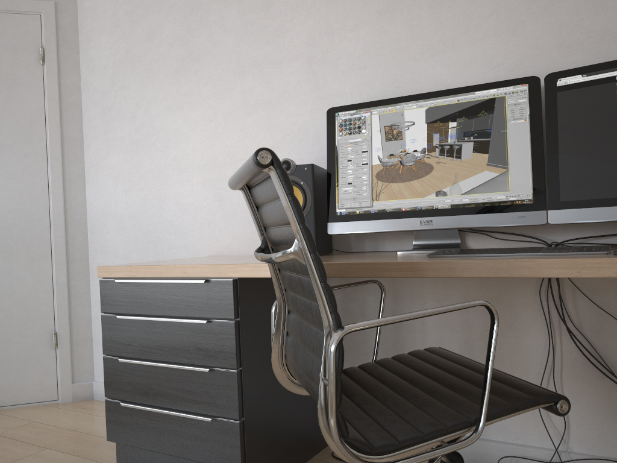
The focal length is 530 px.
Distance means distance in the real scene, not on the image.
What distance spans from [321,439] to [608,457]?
966 mm

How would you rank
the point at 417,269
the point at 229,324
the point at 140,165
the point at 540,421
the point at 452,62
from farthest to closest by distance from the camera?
1. the point at 140,165
2. the point at 452,62
3. the point at 540,421
4. the point at 229,324
5. the point at 417,269

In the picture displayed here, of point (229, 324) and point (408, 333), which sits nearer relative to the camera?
point (229, 324)

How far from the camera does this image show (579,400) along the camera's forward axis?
1.69 metres

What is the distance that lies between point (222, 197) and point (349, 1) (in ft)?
3.21

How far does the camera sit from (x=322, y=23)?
83.8 inches

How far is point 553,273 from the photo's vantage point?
1.18 metres

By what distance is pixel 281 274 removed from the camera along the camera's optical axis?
1.40 m

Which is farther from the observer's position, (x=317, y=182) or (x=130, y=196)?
(x=130, y=196)

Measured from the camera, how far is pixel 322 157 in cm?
214

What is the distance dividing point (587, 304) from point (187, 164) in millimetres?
1753

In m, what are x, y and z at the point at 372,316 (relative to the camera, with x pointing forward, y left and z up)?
(2.05, -0.24, -0.32)

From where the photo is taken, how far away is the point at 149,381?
5.98 feet

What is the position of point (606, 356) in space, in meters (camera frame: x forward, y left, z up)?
(1.65, -0.92, -0.39)

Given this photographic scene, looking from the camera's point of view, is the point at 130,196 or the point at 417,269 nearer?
the point at 417,269

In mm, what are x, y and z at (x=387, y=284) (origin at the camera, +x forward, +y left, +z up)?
(2011, -296, -201)

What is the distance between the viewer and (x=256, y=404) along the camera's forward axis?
5.58 feet

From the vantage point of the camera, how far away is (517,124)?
1656mm

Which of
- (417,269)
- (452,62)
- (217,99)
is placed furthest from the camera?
(217,99)

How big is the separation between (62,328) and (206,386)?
1.50 meters

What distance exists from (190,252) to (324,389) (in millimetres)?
1642

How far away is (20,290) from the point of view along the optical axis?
110 inches

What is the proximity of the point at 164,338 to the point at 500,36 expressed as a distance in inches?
59.5
